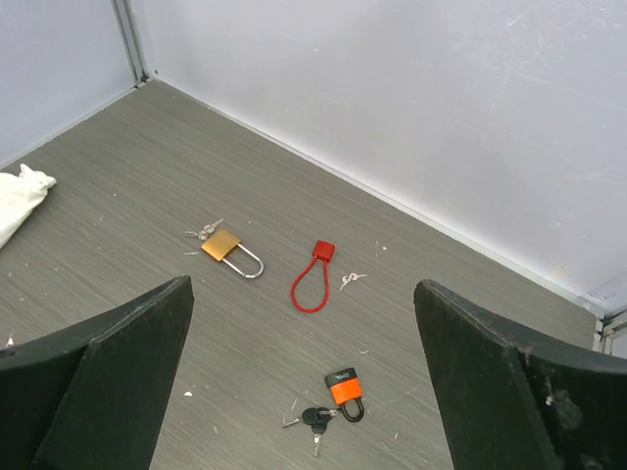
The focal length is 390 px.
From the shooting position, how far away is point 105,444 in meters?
0.087

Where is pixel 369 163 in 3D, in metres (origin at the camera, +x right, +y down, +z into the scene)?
(0.126, -0.157, 0.789)

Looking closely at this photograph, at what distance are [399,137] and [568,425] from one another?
0.697 meters

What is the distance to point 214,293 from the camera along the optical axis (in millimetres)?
646

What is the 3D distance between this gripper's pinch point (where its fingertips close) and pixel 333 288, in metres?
0.532

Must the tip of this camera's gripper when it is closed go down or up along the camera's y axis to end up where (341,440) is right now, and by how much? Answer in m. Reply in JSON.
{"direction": "down", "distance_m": 0.265}

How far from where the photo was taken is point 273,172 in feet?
2.682

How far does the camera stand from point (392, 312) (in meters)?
0.660

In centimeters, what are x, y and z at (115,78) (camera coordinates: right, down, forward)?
(-47.4, -39.4, 93.5)

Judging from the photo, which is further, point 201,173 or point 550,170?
point 201,173

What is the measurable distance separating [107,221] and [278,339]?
0.387 m

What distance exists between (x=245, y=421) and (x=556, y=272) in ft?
2.037

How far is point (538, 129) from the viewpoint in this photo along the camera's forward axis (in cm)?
57.3

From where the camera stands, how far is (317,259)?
0.703 meters

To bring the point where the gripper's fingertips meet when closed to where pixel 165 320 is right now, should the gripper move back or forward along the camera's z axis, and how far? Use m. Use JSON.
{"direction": "back", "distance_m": 0.027}

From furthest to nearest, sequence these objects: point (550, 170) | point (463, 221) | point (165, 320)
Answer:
point (463, 221)
point (550, 170)
point (165, 320)

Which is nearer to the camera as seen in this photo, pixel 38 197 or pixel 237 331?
pixel 237 331

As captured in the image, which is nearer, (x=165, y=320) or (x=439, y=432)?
(x=165, y=320)

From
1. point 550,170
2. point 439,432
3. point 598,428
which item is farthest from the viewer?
point 550,170

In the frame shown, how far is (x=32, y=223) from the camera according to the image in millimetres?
685

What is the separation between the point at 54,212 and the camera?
27.70 inches

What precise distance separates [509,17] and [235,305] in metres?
0.573

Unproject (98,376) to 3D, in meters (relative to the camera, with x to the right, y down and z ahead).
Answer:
(-0.046, 0.030, 0.084)

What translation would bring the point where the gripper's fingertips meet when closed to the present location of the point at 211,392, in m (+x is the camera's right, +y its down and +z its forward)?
(-0.139, 0.204, 0.407)

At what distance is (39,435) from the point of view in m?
0.067

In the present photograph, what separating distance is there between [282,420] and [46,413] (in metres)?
0.529

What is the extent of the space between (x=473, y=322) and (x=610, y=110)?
58.1 centimetres
